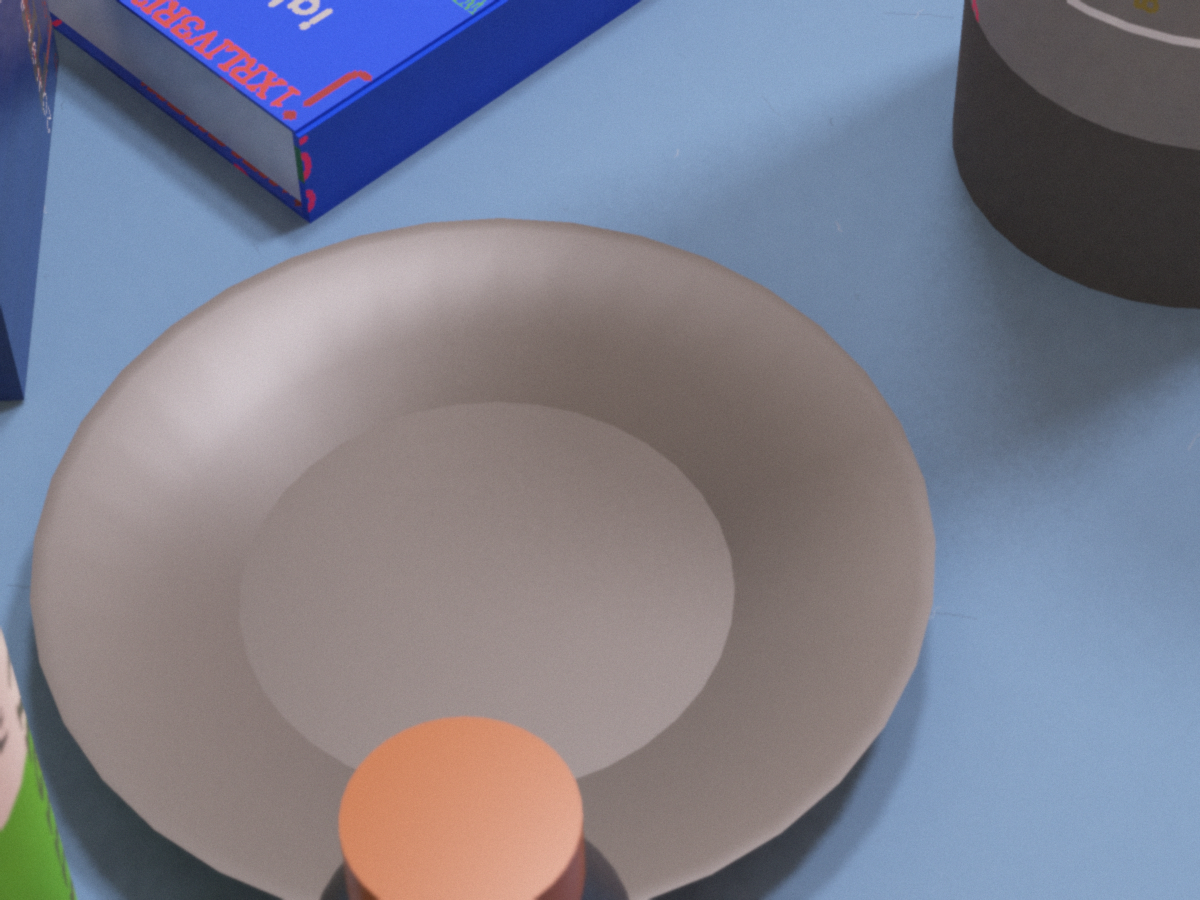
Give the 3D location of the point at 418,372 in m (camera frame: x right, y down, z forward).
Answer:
(-0.032, -0.014, 0.534)

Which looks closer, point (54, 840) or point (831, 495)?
point (54, 840)

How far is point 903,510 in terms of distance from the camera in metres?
0.500

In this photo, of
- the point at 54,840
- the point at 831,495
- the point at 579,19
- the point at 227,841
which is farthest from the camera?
the point at 579,19

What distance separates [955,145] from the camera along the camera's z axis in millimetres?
576

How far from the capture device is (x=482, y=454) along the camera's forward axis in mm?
526

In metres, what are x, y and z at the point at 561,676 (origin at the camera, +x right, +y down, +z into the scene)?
(-0.006, 0.037, 0.495)

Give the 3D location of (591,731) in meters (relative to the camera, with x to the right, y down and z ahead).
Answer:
(-0.001, 0.046, 0.487)

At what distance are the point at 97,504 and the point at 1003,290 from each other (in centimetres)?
17.1

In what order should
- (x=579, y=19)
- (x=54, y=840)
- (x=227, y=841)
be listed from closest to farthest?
(x=54, y=840)
(x=227, y=841)
(x=579, y=19)

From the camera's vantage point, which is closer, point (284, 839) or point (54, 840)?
point (54, 840)

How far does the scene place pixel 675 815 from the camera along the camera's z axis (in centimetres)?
46.6

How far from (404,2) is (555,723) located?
0.520ft

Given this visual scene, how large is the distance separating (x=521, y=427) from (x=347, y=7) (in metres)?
0.098

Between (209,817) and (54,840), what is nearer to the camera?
(54,840)

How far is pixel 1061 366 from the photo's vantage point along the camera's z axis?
1.779 feet

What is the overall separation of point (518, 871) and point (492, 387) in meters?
0.181

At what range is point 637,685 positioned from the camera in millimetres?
493

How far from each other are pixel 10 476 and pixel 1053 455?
0.603 feet

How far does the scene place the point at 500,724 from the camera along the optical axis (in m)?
0.378

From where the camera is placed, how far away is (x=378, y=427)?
0.531 meters

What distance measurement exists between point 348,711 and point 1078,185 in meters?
0.163

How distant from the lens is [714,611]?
503 millimetres
